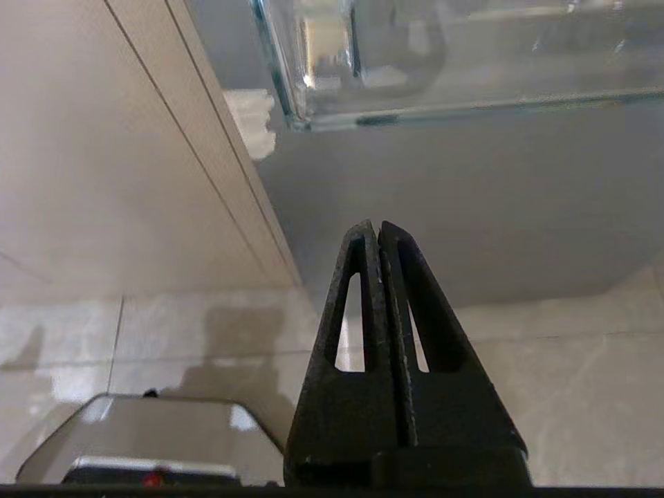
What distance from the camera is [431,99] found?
0.336 meters

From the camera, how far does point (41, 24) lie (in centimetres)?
35.3

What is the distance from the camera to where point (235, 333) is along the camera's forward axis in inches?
37.89

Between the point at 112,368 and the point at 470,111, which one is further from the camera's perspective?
the point at 112,368

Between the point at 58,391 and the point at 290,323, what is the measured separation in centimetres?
54.4

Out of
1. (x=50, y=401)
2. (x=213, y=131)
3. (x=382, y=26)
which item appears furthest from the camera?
(x=50, y=401)

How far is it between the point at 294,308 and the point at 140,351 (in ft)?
1.174

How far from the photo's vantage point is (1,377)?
1038 millimetres

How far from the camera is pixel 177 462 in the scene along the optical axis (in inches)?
25.86

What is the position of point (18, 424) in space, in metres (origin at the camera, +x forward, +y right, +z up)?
(0.982, -0.694, -0.388)

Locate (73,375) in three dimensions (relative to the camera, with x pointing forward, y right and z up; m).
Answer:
(0.992, -0.576, -0.283)

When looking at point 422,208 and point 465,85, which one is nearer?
point 465,85

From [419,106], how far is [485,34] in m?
0.071

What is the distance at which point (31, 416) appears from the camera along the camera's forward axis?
3.221ft

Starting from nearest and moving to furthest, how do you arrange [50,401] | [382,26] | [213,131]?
[382,26]
[213,131]
[50,401]

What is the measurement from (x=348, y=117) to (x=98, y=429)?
2.095ft

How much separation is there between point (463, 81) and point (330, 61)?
0.099 metres

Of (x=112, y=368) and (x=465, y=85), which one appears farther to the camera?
(x=112, y=368)

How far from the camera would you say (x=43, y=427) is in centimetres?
96.4

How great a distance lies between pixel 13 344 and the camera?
3.495 feet

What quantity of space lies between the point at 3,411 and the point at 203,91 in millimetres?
992

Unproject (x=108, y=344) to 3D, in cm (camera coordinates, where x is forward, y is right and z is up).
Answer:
(100.4, -50.4, -21.4)

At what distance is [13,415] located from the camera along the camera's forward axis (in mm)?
993
